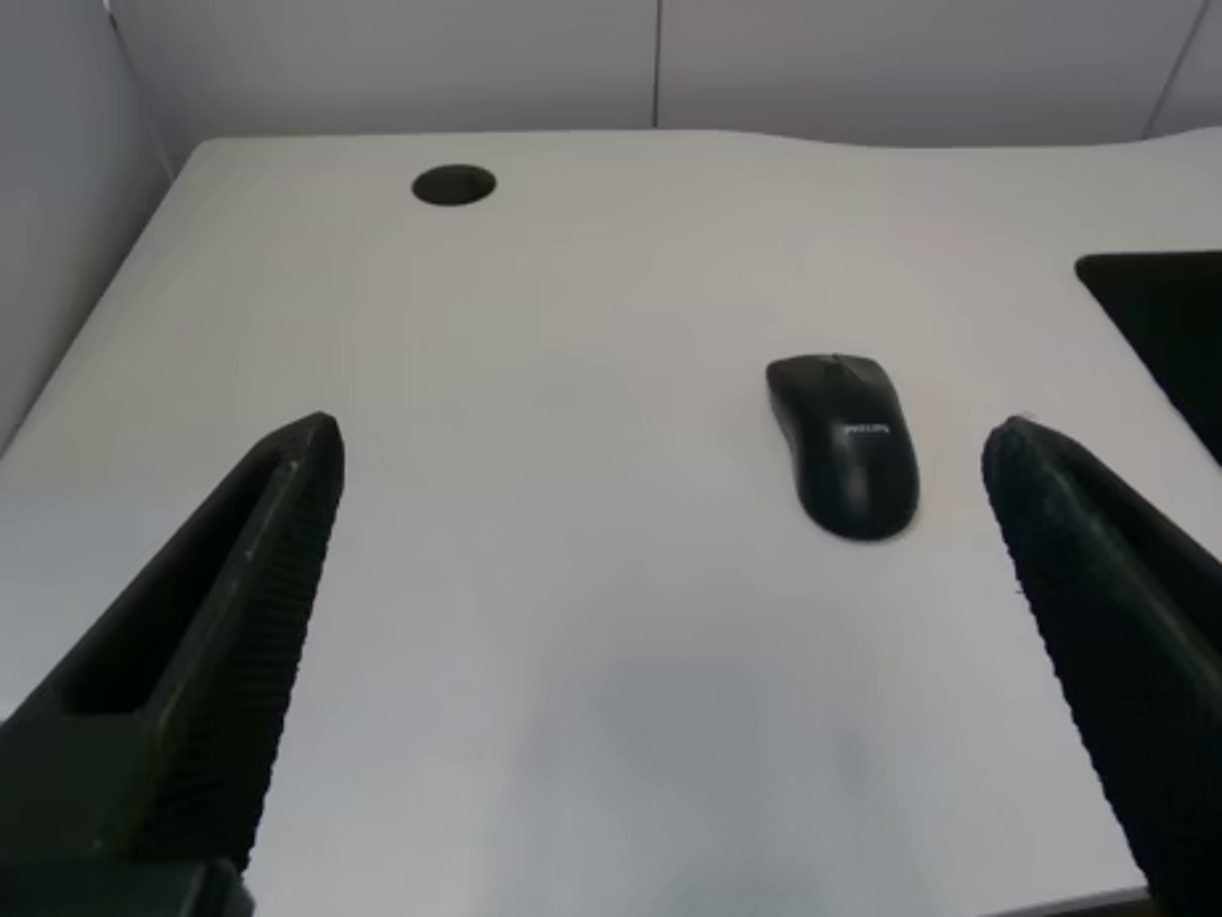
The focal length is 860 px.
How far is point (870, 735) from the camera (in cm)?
31.7
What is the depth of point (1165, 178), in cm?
60.8
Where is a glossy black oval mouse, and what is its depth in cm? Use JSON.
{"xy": [844, 443], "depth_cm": 38.1}
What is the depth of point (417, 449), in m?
0.421
